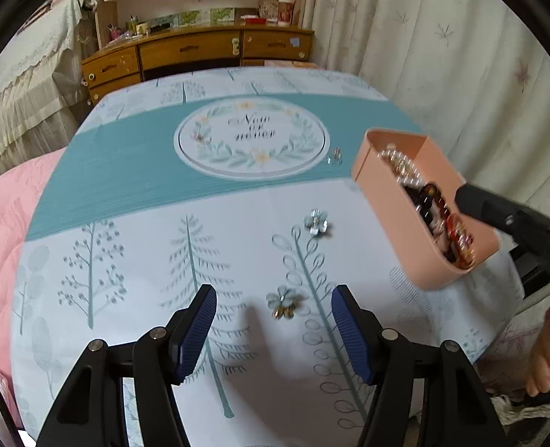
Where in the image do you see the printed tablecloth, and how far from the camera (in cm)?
(144, 211), 19.0 cm

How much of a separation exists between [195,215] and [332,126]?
0.766 feet

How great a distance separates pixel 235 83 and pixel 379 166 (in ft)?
1.106

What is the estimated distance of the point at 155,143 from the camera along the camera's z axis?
251mm

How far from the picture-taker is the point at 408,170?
225 mm

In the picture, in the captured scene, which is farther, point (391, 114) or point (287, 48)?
point (287, 48)

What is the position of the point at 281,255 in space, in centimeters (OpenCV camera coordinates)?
(0.5, 2.5, 17.8)

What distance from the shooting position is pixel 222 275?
0.164 m

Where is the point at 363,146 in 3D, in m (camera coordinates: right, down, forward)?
(0.090, -0.079, 0.208)

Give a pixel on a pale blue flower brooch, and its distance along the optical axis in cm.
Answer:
[282, 302], 15.6 cm

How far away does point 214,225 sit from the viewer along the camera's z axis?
188mm

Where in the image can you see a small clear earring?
(335, 156)

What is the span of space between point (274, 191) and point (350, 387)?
182 millimetres

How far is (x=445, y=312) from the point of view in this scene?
0.156 metres

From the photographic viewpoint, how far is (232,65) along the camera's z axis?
0.897 m

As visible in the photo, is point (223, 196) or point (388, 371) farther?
point (223, 196)

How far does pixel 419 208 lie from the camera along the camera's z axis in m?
0.184

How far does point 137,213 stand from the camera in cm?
18.8

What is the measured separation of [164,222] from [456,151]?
526 millimetres

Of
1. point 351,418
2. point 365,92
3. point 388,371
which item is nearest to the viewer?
point 388,371
